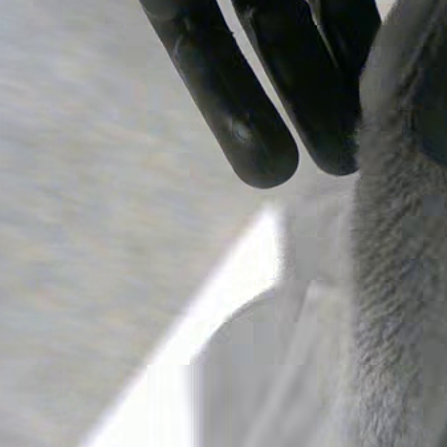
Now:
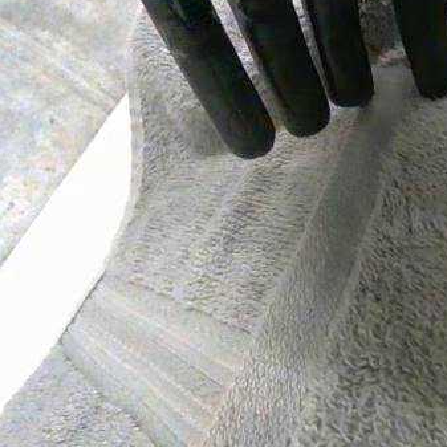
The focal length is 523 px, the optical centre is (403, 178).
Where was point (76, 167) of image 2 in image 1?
[264, 215]
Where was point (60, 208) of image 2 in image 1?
[250, 249]
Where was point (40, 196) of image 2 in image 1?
[240, 231]
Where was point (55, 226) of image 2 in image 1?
[245, 262]
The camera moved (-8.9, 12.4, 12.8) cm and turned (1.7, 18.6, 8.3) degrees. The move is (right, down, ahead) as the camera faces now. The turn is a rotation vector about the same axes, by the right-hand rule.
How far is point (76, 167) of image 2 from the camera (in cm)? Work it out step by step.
Same point in image 1: (264, 215)
Lens distortion: small
Without the rotation = (264, 215) rotated by (-1.7, -18.6, -8.3) degrees = (67, 274)
Disparity in y = 274 − 167 = 107 px
Pixels from centre = 274 − 178 = 96 px
Depth = (focal length × move down − pixels from centre × move ahead) ÷ disparity = (523 × 12.4 − 96 × 12.8) ÷ 107 = (6485.2 − 1228.8) ÷ 107 = 5256.4 ÷ 107 = 49.1 cm
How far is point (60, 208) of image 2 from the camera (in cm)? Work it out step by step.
Same point in image 1: (250, 249)
Lens distortion: small
Without the rotation = (250, 249) rotated by (-1.7, -18.6, -8.3) degrees = (54, 317)
Disparity in y = 317 − 208 = 109 px
Pixels from centre = 317 − 178 = 139 px
Depth = (focal length × move down − pixels from centre × move ahead) ÷ disparity = (523 × 12.4 − 139 × 12.8) ÷ 109 = (6485.2 − 1779.2) ÷ 109 = 4706 ÷ 109 = 43.2 cm
